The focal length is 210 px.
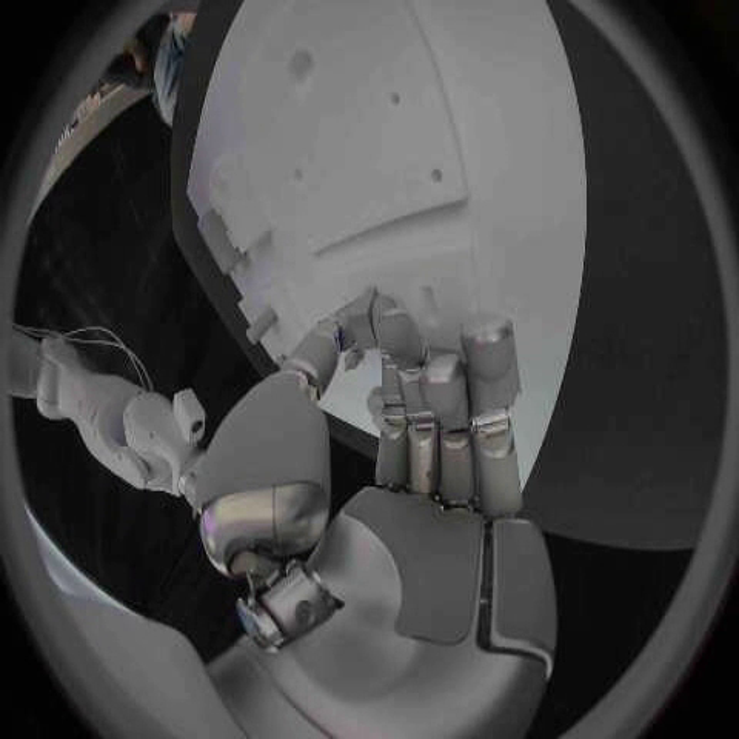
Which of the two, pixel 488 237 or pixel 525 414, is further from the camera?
pixel 525 414

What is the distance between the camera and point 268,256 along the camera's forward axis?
181 mm

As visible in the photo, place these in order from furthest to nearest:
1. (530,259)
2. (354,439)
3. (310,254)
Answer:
(354,439) > (310,254) > (530,259)

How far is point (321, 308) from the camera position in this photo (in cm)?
17.4

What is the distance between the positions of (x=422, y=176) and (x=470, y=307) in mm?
56

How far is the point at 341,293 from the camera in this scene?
14.6cm

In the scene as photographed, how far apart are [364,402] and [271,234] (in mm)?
184

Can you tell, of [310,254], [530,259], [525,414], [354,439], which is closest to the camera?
[530,259]

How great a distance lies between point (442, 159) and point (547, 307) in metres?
0.074

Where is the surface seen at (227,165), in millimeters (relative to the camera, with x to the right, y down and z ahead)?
(-126, -142, 122)

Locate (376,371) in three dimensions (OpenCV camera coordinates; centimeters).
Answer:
(0.4, 0.0, 19.8)

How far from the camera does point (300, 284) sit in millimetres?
178

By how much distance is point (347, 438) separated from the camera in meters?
0.450

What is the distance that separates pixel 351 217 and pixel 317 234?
3.3 centimetres

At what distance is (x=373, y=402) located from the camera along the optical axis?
216 mm

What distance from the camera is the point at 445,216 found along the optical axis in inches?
3.39

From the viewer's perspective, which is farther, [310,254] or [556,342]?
[310,254]

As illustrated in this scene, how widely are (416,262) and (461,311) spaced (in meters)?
0.031

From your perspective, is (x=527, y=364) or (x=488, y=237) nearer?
(x=488, y=237)

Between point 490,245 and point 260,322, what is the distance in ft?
0.703

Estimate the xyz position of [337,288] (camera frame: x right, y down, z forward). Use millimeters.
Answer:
(-24, -47, 144)

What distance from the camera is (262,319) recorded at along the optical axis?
0.208 m

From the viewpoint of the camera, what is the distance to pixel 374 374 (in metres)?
0.205
